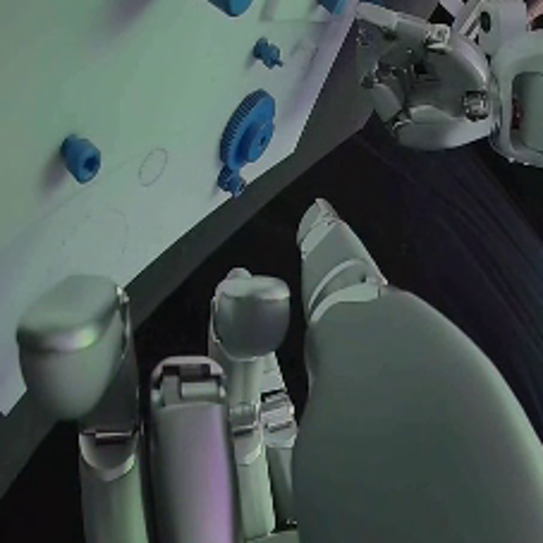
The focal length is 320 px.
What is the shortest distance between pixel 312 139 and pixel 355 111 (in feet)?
0.56

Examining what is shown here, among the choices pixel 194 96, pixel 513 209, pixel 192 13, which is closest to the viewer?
pixel 192 13

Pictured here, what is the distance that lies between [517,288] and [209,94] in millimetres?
1887

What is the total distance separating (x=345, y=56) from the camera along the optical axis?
0.37 m

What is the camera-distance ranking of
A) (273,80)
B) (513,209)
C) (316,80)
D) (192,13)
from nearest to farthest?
(192,13) < (273,80) < (316,80) < (513,209)

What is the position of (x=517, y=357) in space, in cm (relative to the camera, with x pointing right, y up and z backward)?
(108.7, -27.5, -113.2)

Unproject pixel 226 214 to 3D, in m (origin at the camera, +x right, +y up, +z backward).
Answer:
(-0.054, 0.054, -0.381)

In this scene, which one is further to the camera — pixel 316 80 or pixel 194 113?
pixel 316 80

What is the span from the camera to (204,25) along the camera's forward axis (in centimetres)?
15.6

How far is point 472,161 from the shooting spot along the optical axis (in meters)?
2.14

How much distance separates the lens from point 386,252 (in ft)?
3.51

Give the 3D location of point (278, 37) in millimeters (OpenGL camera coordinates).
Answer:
(1, 145, -230)

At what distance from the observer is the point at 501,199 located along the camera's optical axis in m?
2.05

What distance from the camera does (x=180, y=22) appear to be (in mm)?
140

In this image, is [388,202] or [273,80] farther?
[388,202]

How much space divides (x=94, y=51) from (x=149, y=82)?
4.2cm

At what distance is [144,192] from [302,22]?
0.535 ft

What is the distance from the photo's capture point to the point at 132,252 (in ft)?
0.78

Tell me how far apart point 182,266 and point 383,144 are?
1.40 m

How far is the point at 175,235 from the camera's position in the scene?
285 mm

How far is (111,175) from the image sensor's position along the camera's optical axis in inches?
6.73

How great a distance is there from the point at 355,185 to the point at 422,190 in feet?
1.58

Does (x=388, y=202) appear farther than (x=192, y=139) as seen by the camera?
Yes
